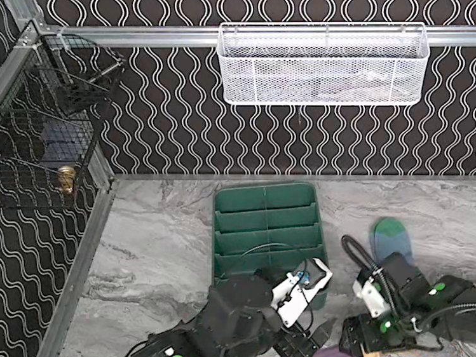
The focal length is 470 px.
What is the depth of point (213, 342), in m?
0.529
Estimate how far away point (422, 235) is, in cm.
111.9
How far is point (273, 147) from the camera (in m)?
1.204
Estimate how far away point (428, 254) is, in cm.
108.5
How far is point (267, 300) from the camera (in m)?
0.536
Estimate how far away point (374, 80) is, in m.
0.973
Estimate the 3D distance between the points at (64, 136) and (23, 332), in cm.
39.2
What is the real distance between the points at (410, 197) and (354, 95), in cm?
37.4
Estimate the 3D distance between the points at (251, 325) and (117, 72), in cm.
65.3
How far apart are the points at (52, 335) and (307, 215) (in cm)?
60.4
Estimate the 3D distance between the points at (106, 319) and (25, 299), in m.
0.154
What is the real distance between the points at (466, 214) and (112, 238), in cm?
85.2
